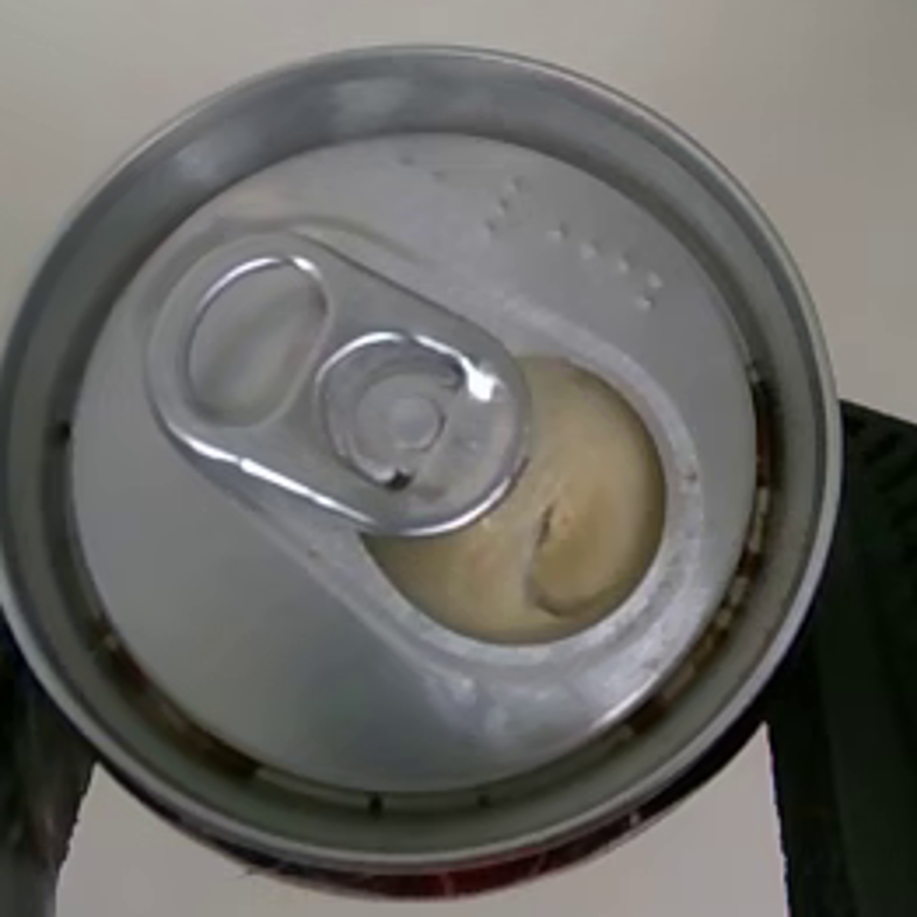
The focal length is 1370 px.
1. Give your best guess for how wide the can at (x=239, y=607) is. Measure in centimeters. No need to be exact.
6 centimeters
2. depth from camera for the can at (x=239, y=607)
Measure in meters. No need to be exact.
0.10 meters
